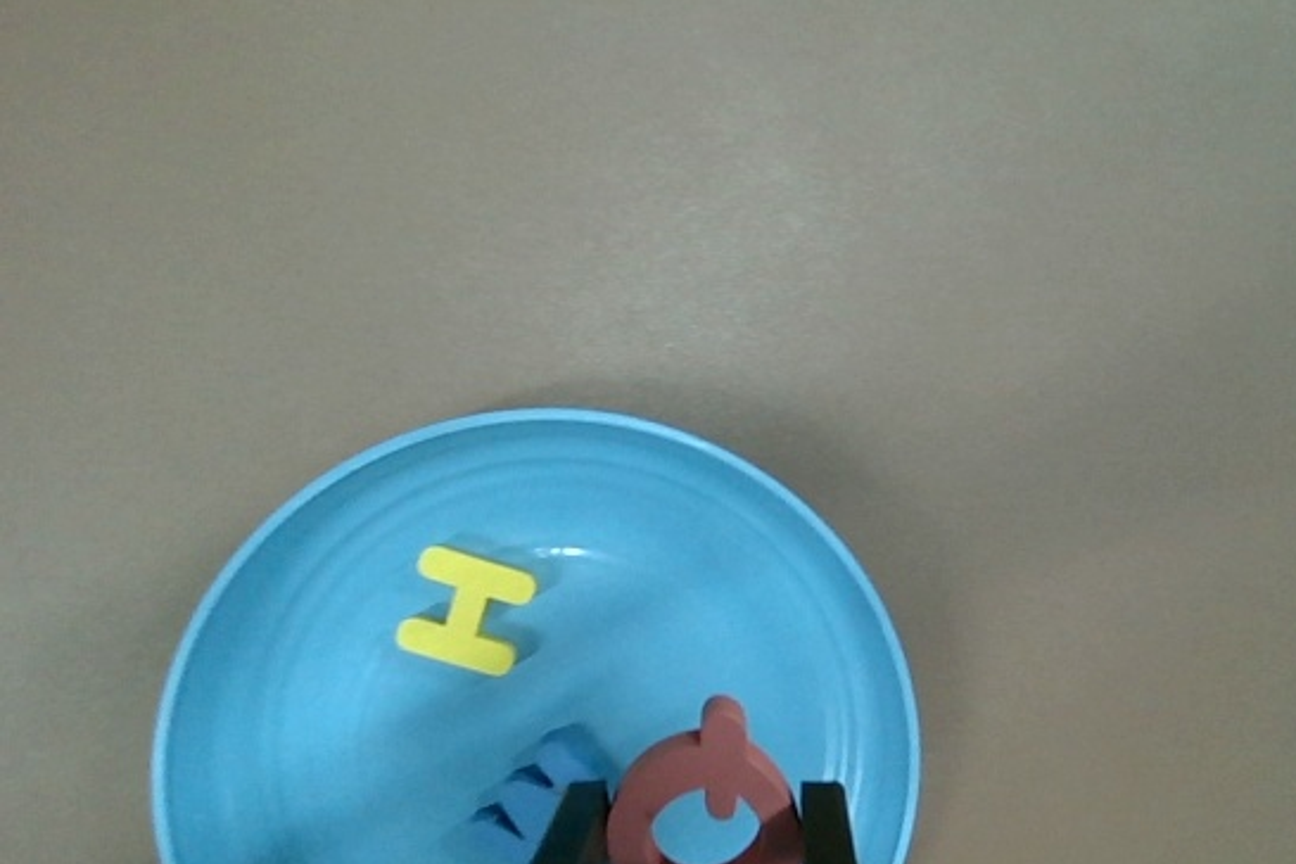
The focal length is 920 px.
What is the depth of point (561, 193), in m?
0.251
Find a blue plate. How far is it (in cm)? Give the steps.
Pixel: (328, 763)
Edge pixels: (159, 720), (884, 612)
Apparent span = √((884 - 159)² + (720 - 612)²) = 733 px
Physical span ≈ 18.5 cm
Distance = focal length · physical span / apparent span = 920 · 18.5 / 733 = 23.2 cm
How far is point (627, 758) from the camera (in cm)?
26.4
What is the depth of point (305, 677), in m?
0.248
